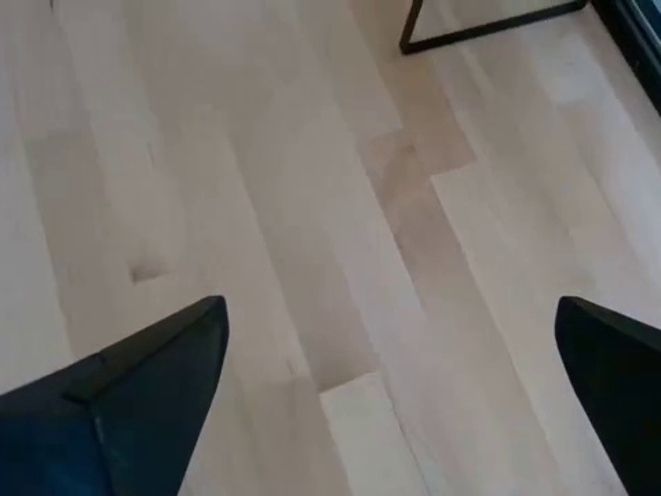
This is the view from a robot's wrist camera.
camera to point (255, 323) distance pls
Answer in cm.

31.5 cm

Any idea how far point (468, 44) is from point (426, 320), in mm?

258 mm

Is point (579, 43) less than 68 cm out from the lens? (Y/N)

Y

